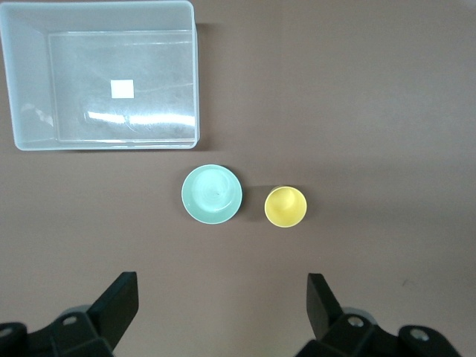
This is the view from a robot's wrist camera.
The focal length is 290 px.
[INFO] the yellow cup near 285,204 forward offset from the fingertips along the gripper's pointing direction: 43.4 centimetres
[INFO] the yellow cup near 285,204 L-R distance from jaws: 10.2 centimetres right
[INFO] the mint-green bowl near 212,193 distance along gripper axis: 44.7 centimetres
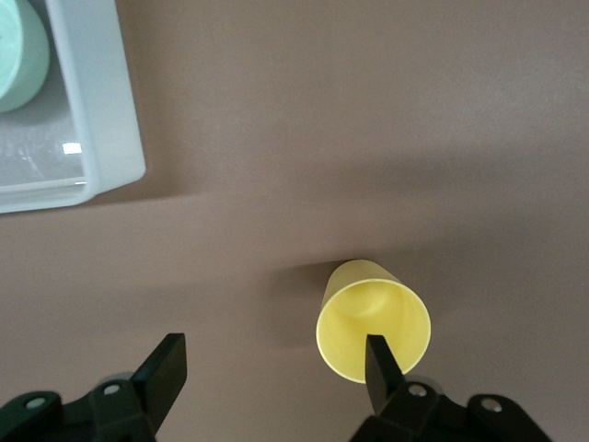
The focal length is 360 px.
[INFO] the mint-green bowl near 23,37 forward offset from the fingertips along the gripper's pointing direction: 9.5 centimetres
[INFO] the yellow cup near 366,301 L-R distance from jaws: 7.2 centimetres right
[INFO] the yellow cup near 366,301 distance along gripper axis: 15.2 centimetres
